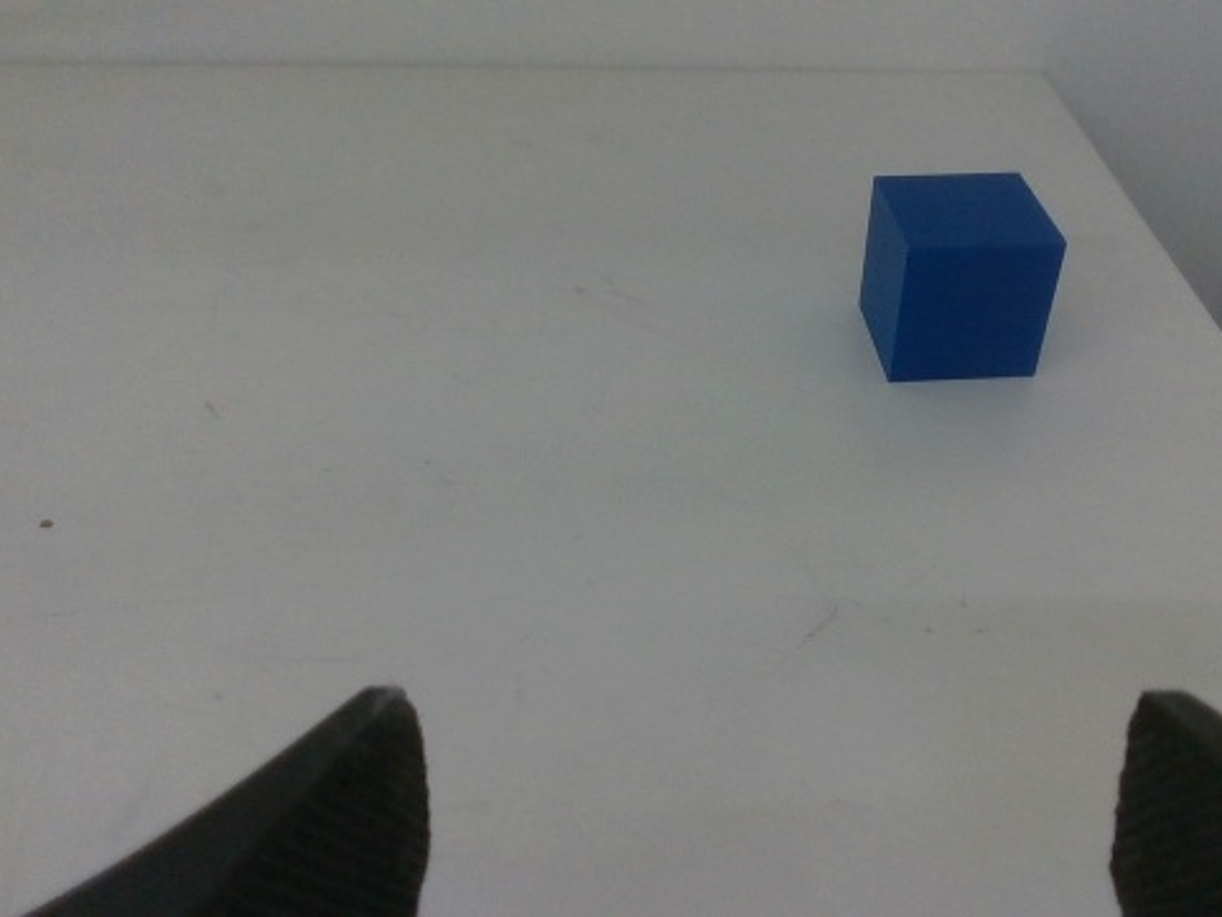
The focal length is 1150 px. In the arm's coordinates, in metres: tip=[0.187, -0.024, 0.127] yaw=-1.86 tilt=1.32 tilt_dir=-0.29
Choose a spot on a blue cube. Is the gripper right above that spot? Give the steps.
Blue cube: pixel (961, 273)
Spot straight below the gripper: below the image
Offset right in the image ≈ 0.071 m
Offset up in the image ≈ 0.250 m
Image right, in the arm's axes = (cos(yaw), sin(yaw)) = (cos(-1.86), sin(-1.86)) = (-0.285, -0.958)
Image up, in the arm's axes = (-sin(yaw), cos(yaw)) = (0.958, -0.285)
Move = offset right × image right + offset up × image up = 0.071 × (-0.285, -0.958) + 0.250 × (0.958, -0.285) = (0.219, -0.139) m
Target = tip + move = (0.187, -0.024) + (0.219, -0.139) = (0.406, -0.163) m
Length of the move = √(0.219² + (-0.139)²) = 0.259 m
Lined up (within 0.02 m)? 0.259 ≥ 0.02, so no
